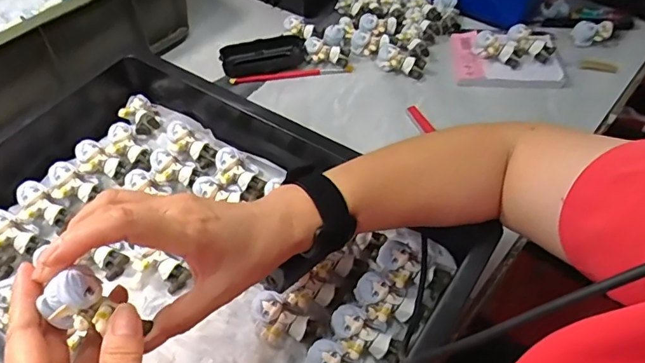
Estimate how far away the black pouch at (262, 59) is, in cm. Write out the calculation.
Edges: (221, 64), (305, 48)
True span ≈ 11.6 cm
Apparent span = √((305 - 221)² + (64 - 48)²) = 86 px
Focal length ≈ 470 px
Distance = focal length · true span / apparent span = 470 · 11.6 / 86 = 63.4 cm
